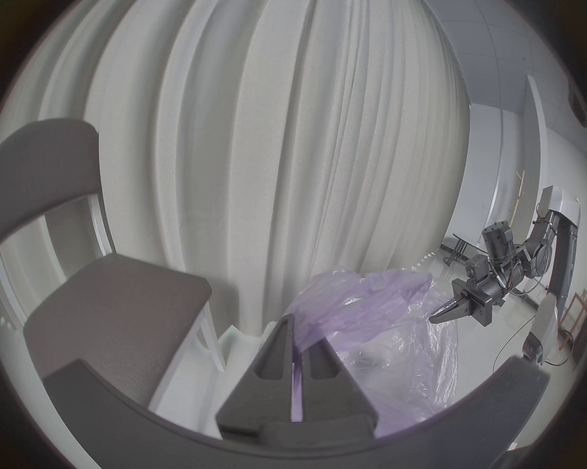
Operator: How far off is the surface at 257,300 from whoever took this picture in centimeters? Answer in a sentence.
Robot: The range from the camera to the surface at 257,300 is 51.9 cm.
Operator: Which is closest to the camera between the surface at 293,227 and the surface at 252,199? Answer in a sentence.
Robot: For the surface at 293,227 versus the surface at 252,199, closer to the camera is the surface at 252,199.
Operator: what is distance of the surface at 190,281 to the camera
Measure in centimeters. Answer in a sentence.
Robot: The surface at 190,281 has a depth from the camera of 28.4 cm.
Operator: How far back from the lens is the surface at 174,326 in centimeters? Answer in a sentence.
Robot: Measured from the camera, the surface at 174,326 is 18.8 cm away.
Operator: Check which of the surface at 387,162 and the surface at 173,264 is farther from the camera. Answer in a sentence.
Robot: Between the surface at 173,264 and the surface at 387,162, the one that lies farther from the camera is the surface at 387,162.
